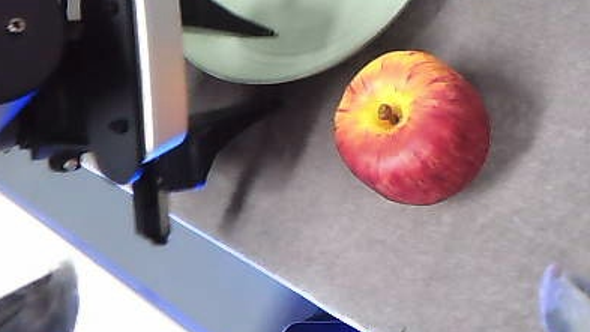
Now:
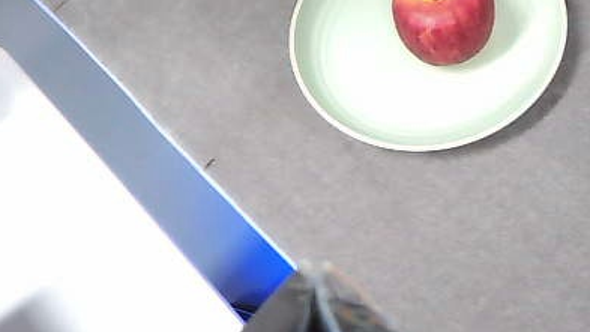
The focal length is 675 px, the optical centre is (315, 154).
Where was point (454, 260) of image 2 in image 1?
hidden
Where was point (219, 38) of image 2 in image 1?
hidden
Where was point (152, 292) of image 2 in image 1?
out of view
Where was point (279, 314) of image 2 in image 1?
on the gripper
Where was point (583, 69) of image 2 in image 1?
out of view
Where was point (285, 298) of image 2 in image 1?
on the gripper
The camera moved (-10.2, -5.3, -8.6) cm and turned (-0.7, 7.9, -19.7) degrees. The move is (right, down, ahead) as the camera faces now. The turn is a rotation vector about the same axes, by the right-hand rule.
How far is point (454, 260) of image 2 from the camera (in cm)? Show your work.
In image 1: hidden, so can't triangulate
Depth: about 45.0 cm
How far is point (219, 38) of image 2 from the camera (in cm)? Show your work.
In image 1: hidden, so can't triangulate
Depth: about 55.7 cm
